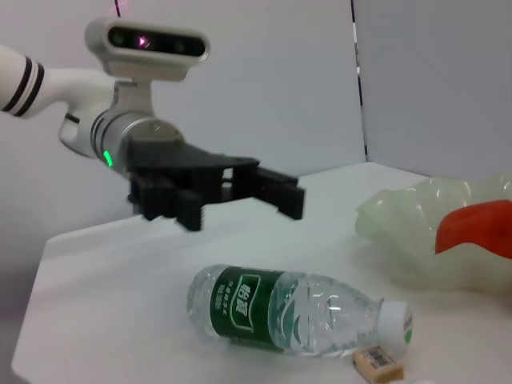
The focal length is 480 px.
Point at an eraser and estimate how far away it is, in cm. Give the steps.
Location: (378, 362)
Edge pixels: (354, 365), (402, 365)
Apparent span = 402 - 354 = 48 px
Physical span: about 3.4 cm
Depth = focal length * physical span / apparent span = 480 * 3.4 / 48 = 34.0 cm
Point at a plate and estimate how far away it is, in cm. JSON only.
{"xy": [416, 224], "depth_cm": 54.9}
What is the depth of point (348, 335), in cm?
34.8
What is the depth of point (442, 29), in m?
0.686
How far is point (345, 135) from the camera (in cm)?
93.3
